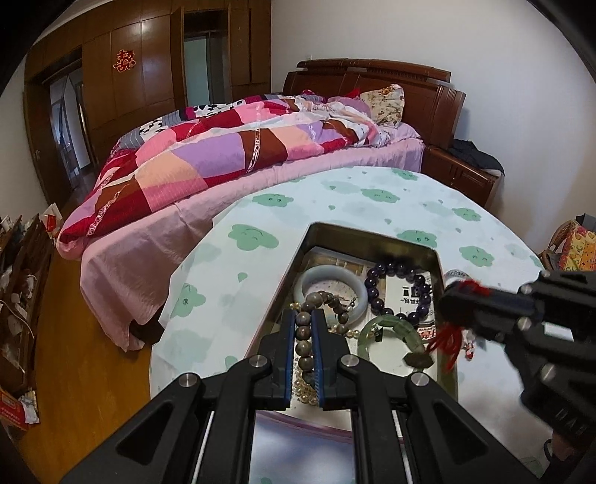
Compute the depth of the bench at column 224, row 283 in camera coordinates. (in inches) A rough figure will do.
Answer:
Roughly 9 inches.
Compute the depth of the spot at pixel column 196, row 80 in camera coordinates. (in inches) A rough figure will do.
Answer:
Roughly 101 inches.
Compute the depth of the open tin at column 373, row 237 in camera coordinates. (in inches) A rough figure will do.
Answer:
Roughly 10 inches.
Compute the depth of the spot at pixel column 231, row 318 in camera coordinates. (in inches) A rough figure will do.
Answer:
Roughly 8 inches.
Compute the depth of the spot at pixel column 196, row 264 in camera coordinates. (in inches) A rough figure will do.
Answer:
Roughly 10 inches.
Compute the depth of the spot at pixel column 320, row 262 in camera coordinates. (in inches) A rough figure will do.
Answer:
Roughly 10 inches.
